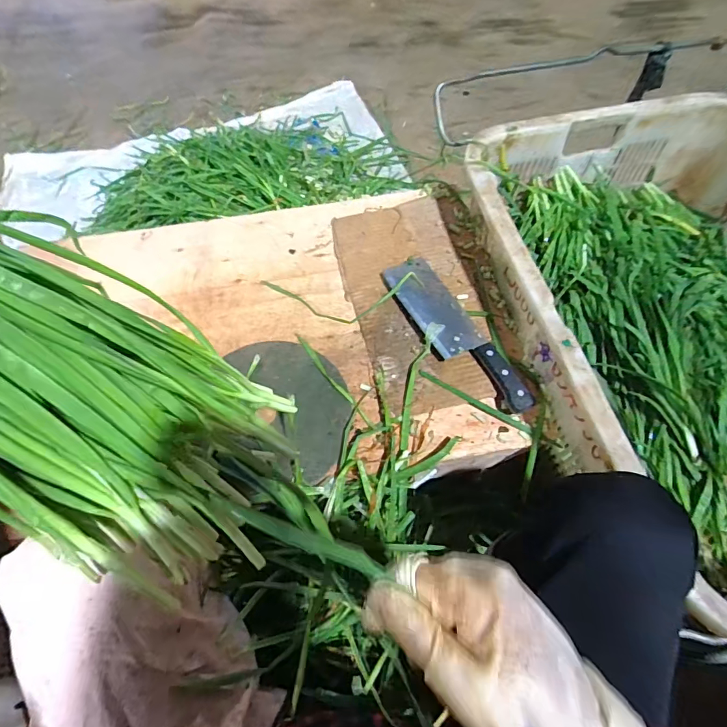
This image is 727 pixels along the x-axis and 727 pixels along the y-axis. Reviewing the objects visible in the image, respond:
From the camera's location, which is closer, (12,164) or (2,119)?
(12,164)

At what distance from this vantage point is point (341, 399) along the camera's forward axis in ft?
1.839

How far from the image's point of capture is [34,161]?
3.572 feet

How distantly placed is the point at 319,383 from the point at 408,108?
0.975m

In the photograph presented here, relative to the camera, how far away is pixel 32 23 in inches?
56.14

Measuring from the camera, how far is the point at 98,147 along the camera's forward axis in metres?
1.152

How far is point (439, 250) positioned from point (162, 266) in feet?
1.366

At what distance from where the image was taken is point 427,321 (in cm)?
59.3

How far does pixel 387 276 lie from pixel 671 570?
1.476 feet

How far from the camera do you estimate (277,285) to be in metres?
0.648

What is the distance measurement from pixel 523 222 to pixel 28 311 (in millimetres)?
618

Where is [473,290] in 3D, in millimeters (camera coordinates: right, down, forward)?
(155, -103, 625)

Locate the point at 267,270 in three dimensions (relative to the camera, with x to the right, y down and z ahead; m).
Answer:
(-0.143, -0.139, 0.663)

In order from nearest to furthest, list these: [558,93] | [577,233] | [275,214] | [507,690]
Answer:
[507,690] → [577,233] → [275,214] → [558,93]

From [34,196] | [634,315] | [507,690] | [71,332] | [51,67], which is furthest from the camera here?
[51,67]

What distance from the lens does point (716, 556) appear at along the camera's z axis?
0.498 metres

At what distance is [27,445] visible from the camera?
0.718 ft

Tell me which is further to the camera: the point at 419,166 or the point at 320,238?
the point at 419,166

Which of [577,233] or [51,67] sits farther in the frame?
[51,67]

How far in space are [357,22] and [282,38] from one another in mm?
246

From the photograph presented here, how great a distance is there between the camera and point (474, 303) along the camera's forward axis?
61.6cm

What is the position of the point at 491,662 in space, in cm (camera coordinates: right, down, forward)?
(5.9, 13.9, 20.7)

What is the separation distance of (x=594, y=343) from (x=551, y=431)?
0.143 meters
